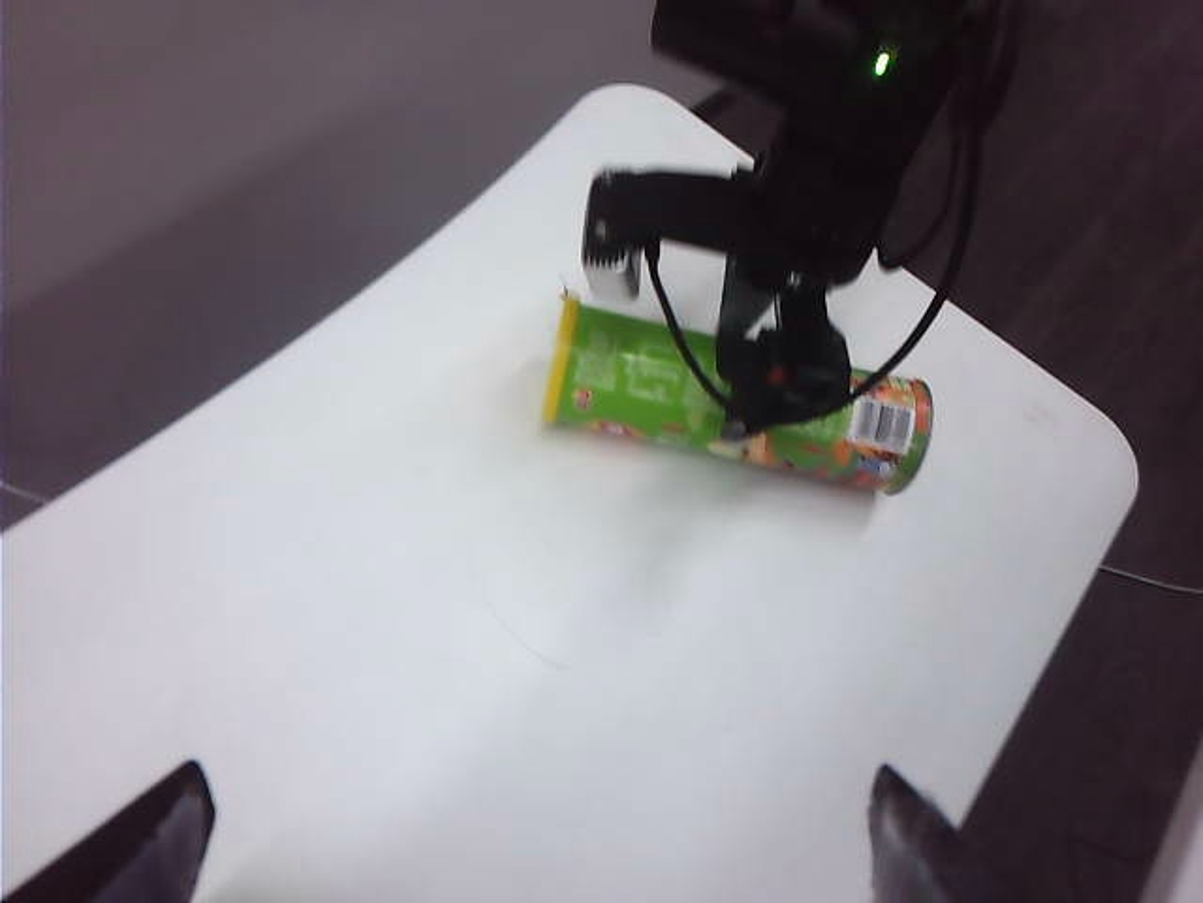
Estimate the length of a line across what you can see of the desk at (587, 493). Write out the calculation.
Physical size ≈ 61.4 cm
Edges: (66, 493), (1134, 493)
Size in the image = 1134 - 66 = 1068 px
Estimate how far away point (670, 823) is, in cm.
40.4
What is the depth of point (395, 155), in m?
1.007
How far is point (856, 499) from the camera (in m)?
0.507
